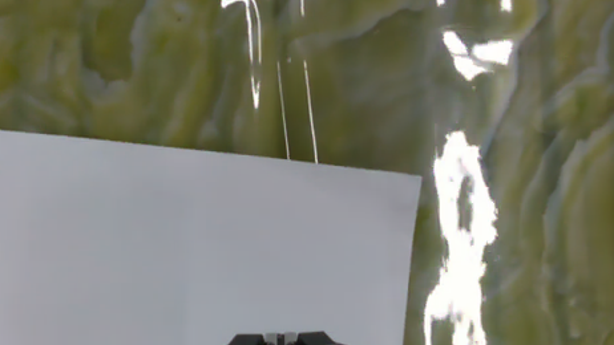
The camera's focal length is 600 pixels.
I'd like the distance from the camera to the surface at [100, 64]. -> 35.8 cm
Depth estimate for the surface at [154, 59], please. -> 35.8 cm
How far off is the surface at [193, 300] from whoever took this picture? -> 34.5 cm
